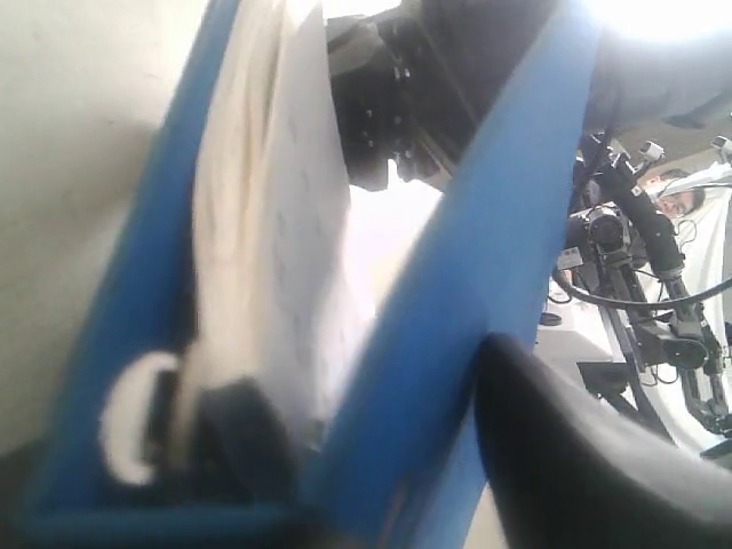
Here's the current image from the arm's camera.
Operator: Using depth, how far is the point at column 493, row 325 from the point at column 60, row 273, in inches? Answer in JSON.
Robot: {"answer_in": 4.4}
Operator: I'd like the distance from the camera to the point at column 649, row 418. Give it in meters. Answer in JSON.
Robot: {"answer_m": 1.333}
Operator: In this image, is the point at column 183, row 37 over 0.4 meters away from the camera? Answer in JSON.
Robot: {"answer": false}
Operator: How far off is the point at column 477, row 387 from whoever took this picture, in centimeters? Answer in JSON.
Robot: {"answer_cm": 10.6}
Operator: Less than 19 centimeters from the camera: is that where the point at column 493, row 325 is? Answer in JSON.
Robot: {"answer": true}
